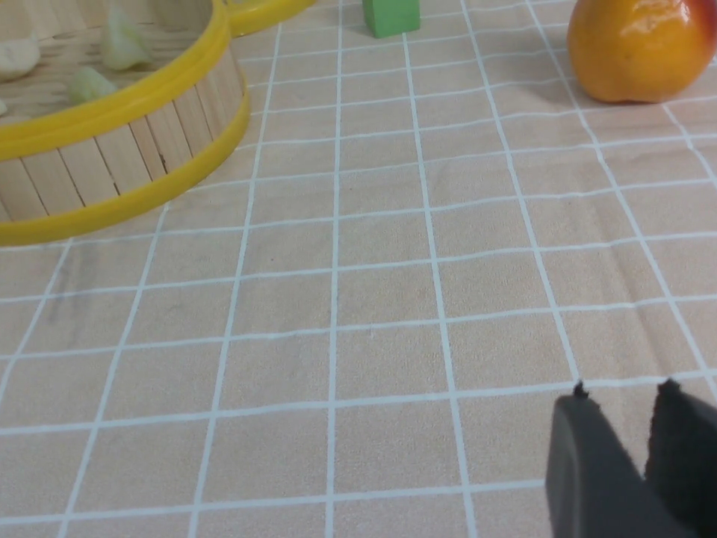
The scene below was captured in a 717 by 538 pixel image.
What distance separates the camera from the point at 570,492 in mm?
86

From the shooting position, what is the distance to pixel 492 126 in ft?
1.330

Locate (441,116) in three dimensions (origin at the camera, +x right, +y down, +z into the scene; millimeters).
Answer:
(51, -94, 421)

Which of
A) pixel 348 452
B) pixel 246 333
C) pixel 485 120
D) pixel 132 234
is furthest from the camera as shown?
pixel 485 120

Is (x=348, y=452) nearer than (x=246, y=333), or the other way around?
(x=348, y=452)

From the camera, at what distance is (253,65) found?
1.650 feet

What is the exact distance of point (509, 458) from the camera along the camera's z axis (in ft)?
0.798

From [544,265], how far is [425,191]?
3.26 inches

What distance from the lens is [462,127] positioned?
0.408 metres

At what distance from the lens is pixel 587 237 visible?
0.324m

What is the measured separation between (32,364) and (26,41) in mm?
276

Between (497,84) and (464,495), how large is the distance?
11.44 inches

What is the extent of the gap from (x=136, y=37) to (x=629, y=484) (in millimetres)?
473

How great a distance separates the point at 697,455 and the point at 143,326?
267 mm

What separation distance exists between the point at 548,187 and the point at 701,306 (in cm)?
10.2

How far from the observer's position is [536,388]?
10.39 inches

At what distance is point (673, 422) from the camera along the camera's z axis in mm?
98

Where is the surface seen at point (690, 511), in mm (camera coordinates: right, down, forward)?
(46, 34, 94)

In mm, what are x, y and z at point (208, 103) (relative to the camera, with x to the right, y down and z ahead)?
(-85, -93, 385)

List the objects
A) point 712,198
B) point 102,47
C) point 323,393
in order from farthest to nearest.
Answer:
1. point 102,47
2. point 712,198
3. point 323,393

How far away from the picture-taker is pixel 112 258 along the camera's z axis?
0.355 meters

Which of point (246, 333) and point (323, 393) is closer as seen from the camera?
point (323, 393)

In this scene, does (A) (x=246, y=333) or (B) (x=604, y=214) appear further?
(B) (x=604, y=214)
